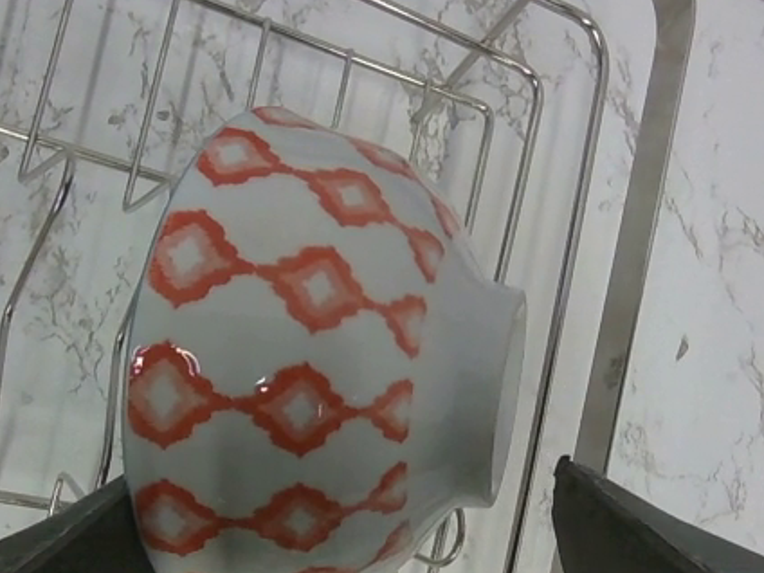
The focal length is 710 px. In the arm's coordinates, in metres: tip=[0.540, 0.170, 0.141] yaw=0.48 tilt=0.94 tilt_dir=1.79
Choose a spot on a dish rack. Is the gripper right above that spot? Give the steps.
Dish rack: at (453, 100)
Spot straight below the gripper: (359, 480)
Gap right in the image ~ 0.081 m
Gap up in the image ~ 0.140 m
Image right, in the arm's axes = (cos(yaw), sin(yaw)) = (cos(0.48), sin(0.48)) = (0.887, 0.462)
Image up, in the arm's axes = (-sin(yaw), cos(yaw)) = (-0.462, 0.887)
Move = gap right * image right + gap up * image up = 0.081 * (0.887, 0.462) + 0.140 * (-0.462, 0.887) = (0.007, 0.162) m
New position = tip + move = (0.540, 0.170) + (0.007, 0.162) = (0.547, 0.332) m
Length of the move = sqrt(0.007**2 + 0.162**2) = 0.162 m
Lined up (within 0.02 m)? 0.162 >= 0.02, so no
